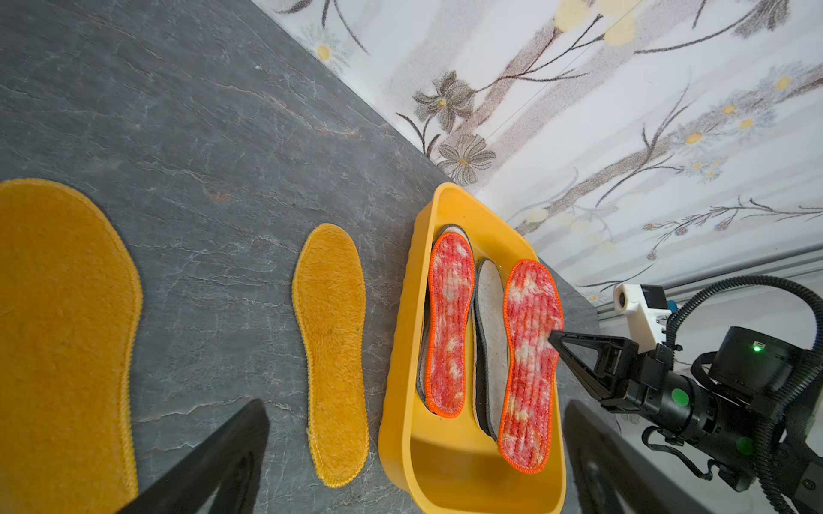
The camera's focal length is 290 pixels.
| remaining TCP advance to the storage box near 398,355 (cm) | 15.5 |
| the storage box near 398,355 left/right of gripper | left |
